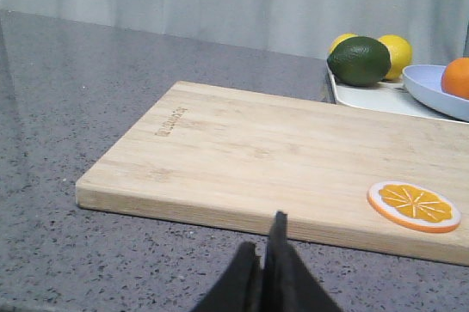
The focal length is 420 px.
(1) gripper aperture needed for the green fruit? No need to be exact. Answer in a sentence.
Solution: The breadth of the green fruit is about 76 mm.
